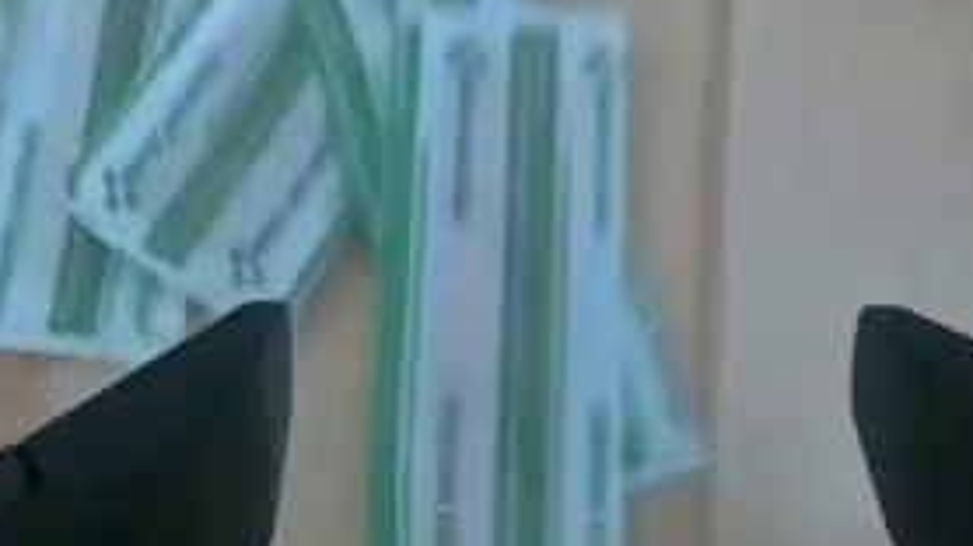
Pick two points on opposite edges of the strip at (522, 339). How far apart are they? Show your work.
Actual size ≈ 3.4 cm
Edge pixels: (376, 339), (614, 339)
Apparent size = 614 - 376 = 238 px
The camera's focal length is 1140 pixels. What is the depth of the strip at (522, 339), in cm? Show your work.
Distance from the camera = focal length * actual size / apparent size = 1140 * 3.4 / 238 = 16.3 cm
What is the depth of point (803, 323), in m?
0.158
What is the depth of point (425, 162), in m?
0.169
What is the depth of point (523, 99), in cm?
17.2
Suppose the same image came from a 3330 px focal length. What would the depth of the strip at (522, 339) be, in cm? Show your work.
Distance from the camera = focal length * actual size / apparent size = 3330 * 3.4 / 238 = 47.6 cm
